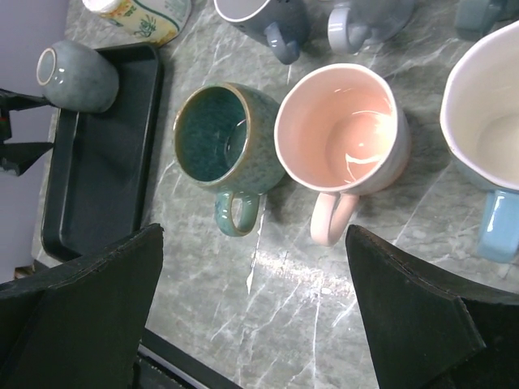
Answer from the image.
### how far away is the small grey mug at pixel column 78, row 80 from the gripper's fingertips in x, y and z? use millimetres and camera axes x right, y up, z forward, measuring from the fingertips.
[-261, 179, 300]

